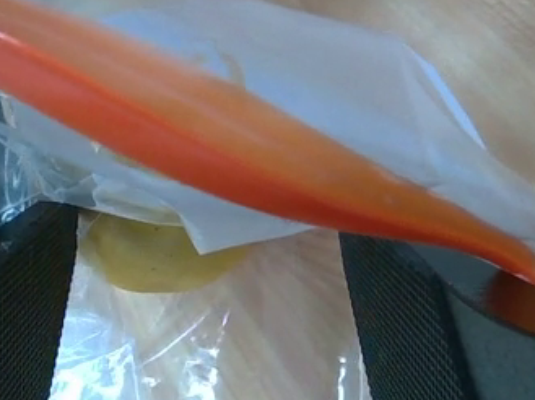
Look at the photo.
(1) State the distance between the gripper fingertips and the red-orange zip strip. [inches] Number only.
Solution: 2.7
